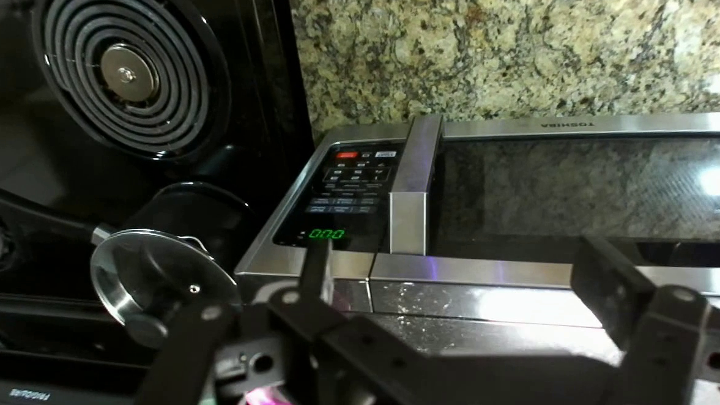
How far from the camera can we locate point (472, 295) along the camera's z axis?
272 mm

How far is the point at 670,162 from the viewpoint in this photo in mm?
375

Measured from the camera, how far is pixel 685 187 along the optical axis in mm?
345

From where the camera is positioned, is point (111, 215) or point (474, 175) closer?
point (474, 175)

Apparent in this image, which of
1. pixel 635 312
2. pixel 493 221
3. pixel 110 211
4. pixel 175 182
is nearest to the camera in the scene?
pixel 635 312

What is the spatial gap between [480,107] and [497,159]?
0.354 feet

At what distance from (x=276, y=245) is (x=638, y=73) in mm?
397

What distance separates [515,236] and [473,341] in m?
0.080

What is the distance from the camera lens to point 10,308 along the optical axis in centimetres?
77.0

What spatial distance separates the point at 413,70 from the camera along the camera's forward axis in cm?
49.7

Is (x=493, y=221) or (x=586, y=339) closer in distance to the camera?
(x=586, y=339)

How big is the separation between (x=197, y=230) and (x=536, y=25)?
1.363 ft

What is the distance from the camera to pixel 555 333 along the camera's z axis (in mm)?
272

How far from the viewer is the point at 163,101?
0.510m

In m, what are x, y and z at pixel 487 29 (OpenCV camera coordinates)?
(0.131, -0.176, 0.458)

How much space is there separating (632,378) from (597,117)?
0.432 meters

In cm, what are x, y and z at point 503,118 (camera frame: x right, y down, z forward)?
(16.2, -9.5, 50.3)

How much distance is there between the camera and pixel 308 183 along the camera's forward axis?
0.408m

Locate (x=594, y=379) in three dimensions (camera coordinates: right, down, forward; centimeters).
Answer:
(4.7, 3.5, 8.7)

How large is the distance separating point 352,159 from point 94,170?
0.382 meters

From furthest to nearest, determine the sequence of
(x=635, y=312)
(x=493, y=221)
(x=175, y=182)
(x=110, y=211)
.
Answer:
(x=110, y=211)
(x=175, y=182)
(x=493, y=221)
(x=635, y=312)

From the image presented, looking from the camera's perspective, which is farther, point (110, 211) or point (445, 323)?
point (110, 211)

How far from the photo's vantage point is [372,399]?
0.269 ft
